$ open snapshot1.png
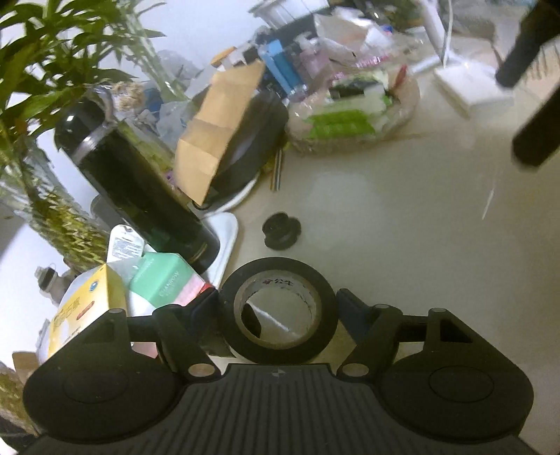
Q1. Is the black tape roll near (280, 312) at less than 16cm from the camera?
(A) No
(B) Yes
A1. (A) No

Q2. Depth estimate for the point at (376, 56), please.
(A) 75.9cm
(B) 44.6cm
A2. (B) 44.6cm

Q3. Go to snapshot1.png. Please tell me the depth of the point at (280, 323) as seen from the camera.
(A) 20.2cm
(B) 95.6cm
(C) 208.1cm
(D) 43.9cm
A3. (A) 20.2cm

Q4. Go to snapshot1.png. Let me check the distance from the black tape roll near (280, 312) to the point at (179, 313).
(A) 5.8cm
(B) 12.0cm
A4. (B) 12.0cm

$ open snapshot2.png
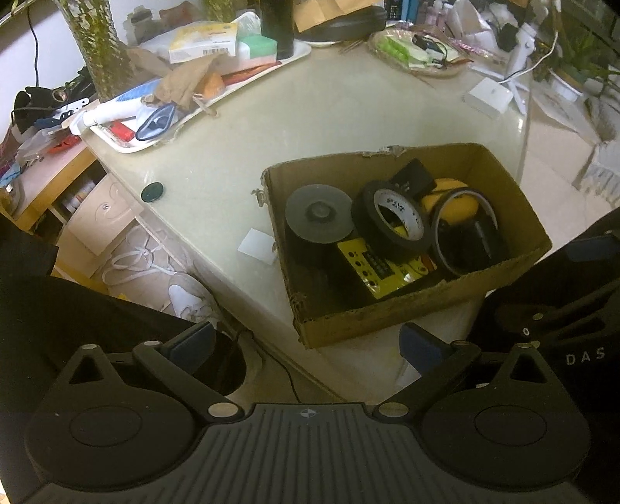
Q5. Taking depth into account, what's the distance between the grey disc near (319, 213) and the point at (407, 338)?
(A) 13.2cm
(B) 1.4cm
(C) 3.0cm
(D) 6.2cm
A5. (A) 13.2cm

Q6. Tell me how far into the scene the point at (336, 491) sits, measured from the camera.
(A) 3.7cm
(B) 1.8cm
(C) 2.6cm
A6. (A) 3.7cm

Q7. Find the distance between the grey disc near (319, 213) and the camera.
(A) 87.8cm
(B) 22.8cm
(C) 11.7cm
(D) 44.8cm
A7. (B) 22.8cm

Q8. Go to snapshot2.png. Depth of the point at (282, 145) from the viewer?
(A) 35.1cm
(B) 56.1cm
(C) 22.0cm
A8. (A) 35.1cm

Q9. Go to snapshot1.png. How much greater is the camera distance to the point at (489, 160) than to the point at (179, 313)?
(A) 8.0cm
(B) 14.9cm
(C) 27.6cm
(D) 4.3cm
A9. (A) 8.0cm

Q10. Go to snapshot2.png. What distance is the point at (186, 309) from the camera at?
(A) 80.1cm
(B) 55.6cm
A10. (B) 55.6cm

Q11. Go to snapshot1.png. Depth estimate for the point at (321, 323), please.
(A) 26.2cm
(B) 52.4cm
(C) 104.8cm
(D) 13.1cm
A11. (D) 13.1cm

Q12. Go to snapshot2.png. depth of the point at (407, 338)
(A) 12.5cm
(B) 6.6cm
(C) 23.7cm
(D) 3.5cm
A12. (A) 12.5cm

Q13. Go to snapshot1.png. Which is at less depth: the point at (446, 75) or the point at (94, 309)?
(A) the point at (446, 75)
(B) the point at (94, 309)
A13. (B) the point at (94, 309)

